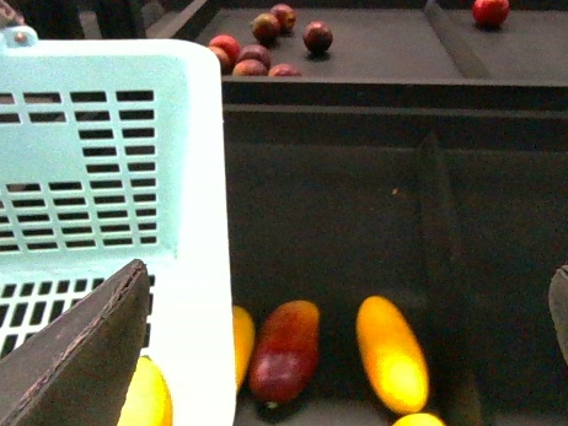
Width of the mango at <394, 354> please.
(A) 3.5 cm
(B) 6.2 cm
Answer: B
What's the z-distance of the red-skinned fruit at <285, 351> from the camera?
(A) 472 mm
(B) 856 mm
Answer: A
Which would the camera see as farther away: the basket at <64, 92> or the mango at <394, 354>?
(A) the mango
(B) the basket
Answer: A
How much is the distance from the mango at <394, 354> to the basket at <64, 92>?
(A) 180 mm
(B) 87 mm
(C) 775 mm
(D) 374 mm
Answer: D
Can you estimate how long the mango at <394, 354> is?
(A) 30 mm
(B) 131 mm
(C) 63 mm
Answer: B
